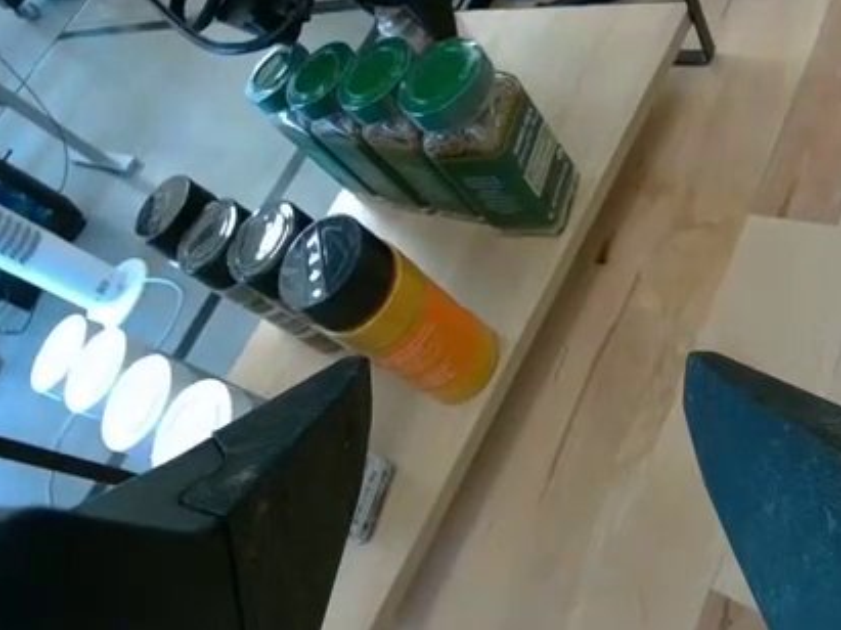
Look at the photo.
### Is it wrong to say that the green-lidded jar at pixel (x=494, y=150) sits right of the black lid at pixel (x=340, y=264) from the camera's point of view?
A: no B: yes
A

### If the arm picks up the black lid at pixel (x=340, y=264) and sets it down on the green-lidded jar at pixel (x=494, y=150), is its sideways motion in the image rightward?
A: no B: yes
B

